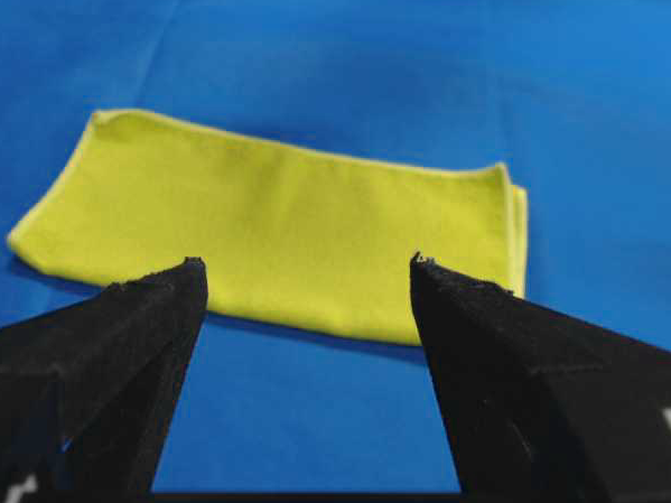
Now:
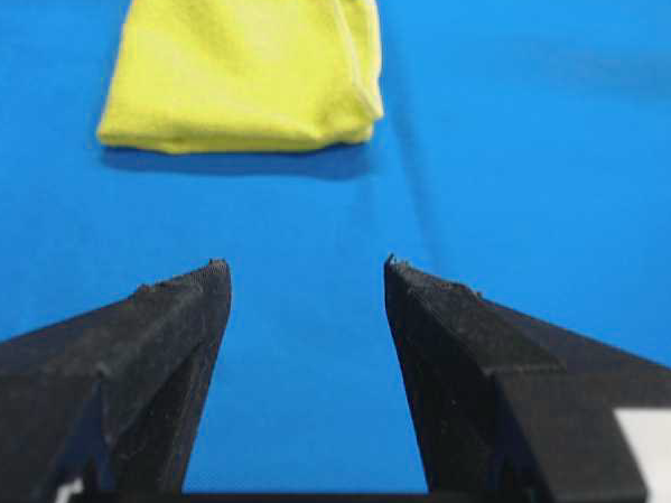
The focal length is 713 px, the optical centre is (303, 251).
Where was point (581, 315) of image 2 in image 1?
out of view
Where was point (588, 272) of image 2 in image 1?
out of view
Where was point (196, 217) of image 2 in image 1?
[318, 428]
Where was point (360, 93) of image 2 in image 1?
hidden
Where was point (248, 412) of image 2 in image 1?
out of view
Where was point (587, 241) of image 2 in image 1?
out of view
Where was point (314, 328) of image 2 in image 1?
out of view
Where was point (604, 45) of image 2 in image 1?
out of view
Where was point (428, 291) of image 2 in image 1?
on the gripper
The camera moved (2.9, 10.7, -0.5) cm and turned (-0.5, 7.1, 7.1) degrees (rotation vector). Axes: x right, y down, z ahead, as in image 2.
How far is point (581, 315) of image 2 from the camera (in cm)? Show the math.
Match in image 1: out of view, so can't triangulate
Estimated depth ≈ 34.6 cm
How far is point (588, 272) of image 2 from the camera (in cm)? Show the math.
Match in image 1: out of view, so can't triangulate
Estimated depth ≈ 35.9 cm
